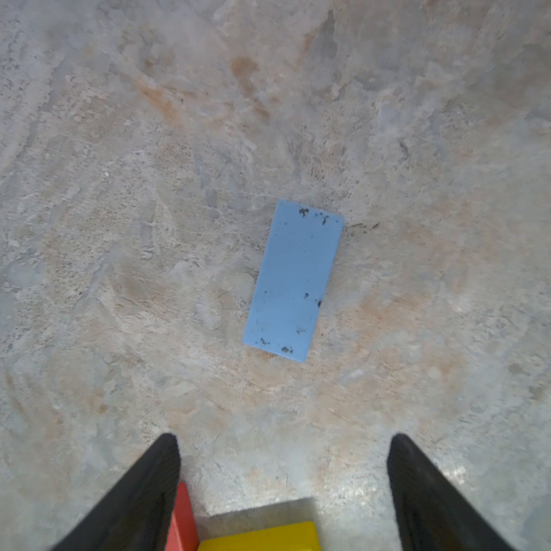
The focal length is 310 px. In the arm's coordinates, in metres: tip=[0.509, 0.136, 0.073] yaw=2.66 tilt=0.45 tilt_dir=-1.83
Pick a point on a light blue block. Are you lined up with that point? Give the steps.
Light blue block: at (295, 278)
Where the gripper would land: (301, 383)
Gap right in the image ≈ -0.002 m
Gap up in the image ≈ 0.049 m
Image right, in the arm's axes = (cos(yaw), sin(yaw)) = (cos(2.66), sin(2.66)) = (-0.886, 0.463)
Image up, in the arm's axes = (-sin(yaw), cos(yaw)) = (-0.463, -0.886)
Move = gap right × image right + gap up × image up = -0.002 × (-0.886, 0.463) + 0.049 × (-0.463, -0.886) = (-0.021, -0.044) m
New position = tip + move = (0.509, 0.136) + (-0.021, -0.044) = (0.488, 0.092) m
Length of the move = √((-0.021)² + (-0.044)²) = 0.049 m
Lined up (within 0.02 m)? 0.049 ≥ 0.02, so no
